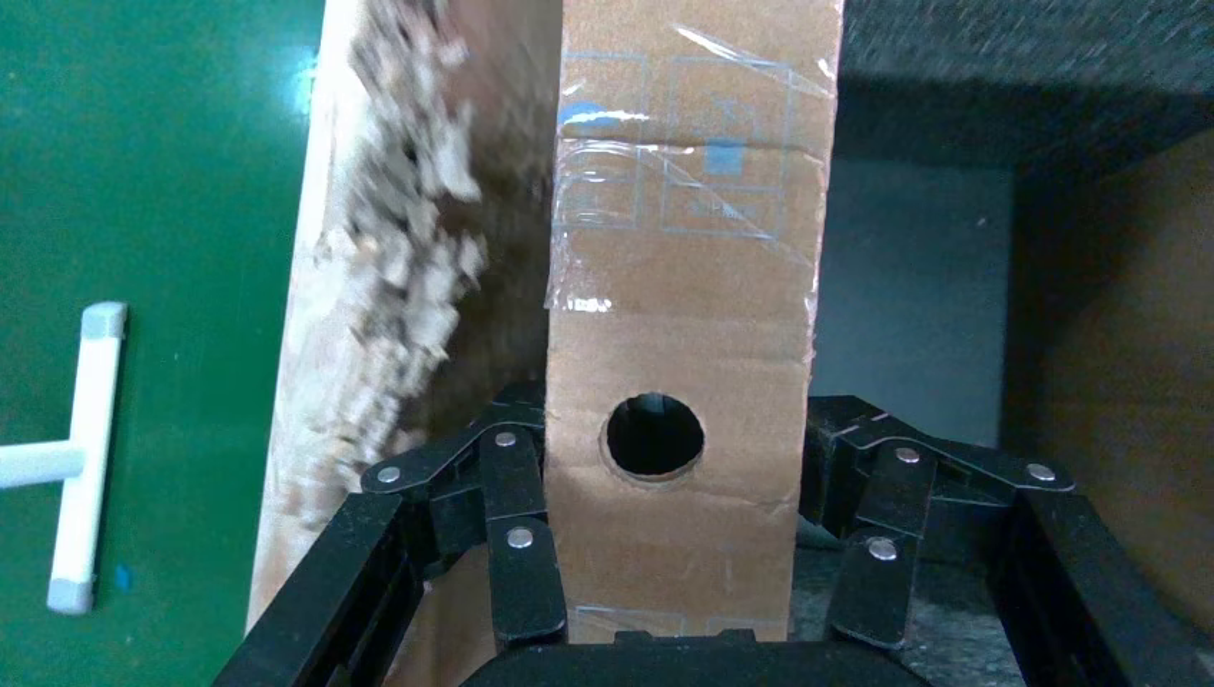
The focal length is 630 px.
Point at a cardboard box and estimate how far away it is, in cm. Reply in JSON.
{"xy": [697, 78], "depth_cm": 11.9}
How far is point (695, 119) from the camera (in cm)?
12.0
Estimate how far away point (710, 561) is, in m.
0.13
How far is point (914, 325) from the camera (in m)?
0.41
